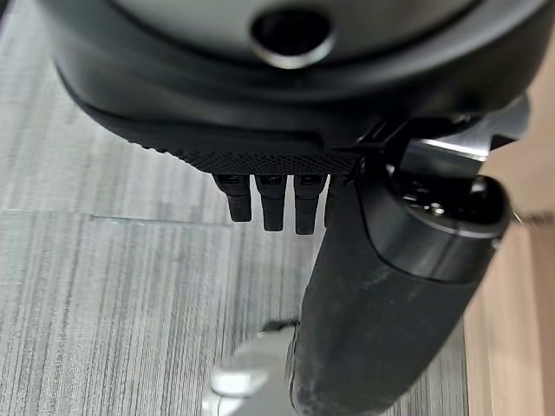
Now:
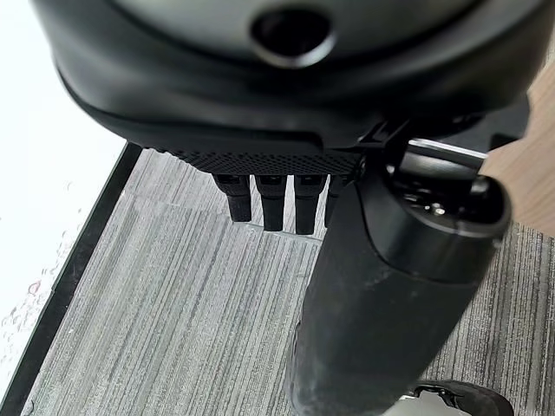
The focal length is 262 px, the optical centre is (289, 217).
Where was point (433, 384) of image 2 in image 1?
[291, 319]
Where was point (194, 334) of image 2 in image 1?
[68, 342]
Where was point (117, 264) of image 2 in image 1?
out of view
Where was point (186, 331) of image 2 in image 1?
[59, 341]
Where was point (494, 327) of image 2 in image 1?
hidden
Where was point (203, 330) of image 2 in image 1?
[77, 336]
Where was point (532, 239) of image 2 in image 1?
hidden
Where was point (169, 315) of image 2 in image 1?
[35, 331]
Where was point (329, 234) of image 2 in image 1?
on the gripper
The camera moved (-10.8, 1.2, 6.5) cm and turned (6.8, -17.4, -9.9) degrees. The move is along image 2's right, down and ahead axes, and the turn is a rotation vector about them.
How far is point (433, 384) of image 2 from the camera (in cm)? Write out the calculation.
Same point in image 1: (291, 319)
Lens distortion: small
With the camera's turn undone = (291, 319) rotated by (-6.8, 17.4, 9.9) degrees = (353, 368)
Parallax in x = 353 − 433 = -80 px
Pixels from centre = 353 − 289 = 64 px
Depth = (focal length × move right − pixels from centre × move ahead) ÷ parallax = (262 × (-10.8) − 64 × 6.5) ÷ (-80) = (-2829.6 − 416) ÷ (-80) = -3245.6 ÷ (-80) = 40.6 cm
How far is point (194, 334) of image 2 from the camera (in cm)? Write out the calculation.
Same point in image 1: (68, 342)
Lens distortion: small
With the camera's turn undone = (68, 342) rotated by (-6.8, 17.4, 9.9) degrees = (155, 325)
Parallax in x = 155 − 194 = -39 px
Pixels from centre = 155 − 289 = -134 px
Depth = (focal length × move right − pixels from centre × move ahead) ÷ parallax = (262 × (-10.8) − (-134) × 6.5) ÷ (-39) = (-2829.6 − (-871)) ÷ (-39) = -1958.6 ÷ (-39) = 50.2 cm
